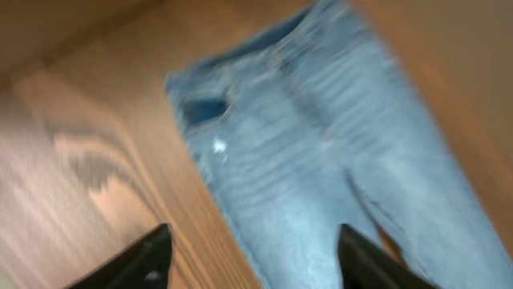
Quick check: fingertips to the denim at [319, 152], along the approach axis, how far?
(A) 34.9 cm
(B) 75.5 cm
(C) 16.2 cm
(A) 34.9 cm
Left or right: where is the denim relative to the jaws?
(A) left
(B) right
(B) right
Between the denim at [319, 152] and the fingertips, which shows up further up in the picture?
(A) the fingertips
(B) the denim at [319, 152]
(B) the denim at [319, 152]
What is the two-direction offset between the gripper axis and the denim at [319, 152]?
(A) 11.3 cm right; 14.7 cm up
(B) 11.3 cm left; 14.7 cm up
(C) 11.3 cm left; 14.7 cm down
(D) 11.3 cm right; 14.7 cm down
(D) 11.3 cm right; 14.7 cm down
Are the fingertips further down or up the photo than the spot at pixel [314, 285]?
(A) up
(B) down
(A) up
